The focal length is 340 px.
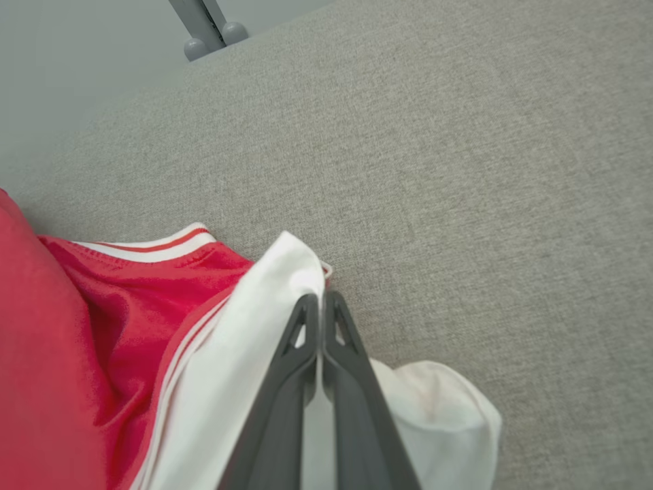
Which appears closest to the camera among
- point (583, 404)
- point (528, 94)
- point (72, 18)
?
point (583, 404)

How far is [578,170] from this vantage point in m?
0.14

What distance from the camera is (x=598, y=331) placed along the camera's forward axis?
10.9 cm

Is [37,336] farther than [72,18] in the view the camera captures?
No

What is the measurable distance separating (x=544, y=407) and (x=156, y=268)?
158mm

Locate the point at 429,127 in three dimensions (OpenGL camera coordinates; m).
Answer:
(0.049, 0.056, -0.168)

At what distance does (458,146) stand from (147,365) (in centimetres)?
16.2

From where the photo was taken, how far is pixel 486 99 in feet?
0.55

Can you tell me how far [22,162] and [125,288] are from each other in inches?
9.48

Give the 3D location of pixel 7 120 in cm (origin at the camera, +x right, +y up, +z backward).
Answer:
(-60.9, 23.9, -61.3)

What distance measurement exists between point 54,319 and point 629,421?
20.1 centimetres

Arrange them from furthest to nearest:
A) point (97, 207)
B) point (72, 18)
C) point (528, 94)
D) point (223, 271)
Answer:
point (72, 18) > point (97, 207) > point (528, 94) > point (223, 271)

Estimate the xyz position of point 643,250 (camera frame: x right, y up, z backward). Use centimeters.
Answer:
(11.1, -0.2, -11.8)

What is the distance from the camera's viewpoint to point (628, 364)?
0.10m

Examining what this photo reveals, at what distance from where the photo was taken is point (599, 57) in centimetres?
16.4

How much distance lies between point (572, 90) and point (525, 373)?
13.1cm

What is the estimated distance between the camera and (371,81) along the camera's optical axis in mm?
197

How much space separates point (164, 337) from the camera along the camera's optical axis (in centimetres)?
12.7

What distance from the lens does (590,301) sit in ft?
0.38

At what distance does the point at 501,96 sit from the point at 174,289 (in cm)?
17.5

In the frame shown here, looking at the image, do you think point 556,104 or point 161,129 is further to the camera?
point 161,129

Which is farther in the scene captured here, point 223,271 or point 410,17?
point 410,17

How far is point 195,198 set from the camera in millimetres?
187
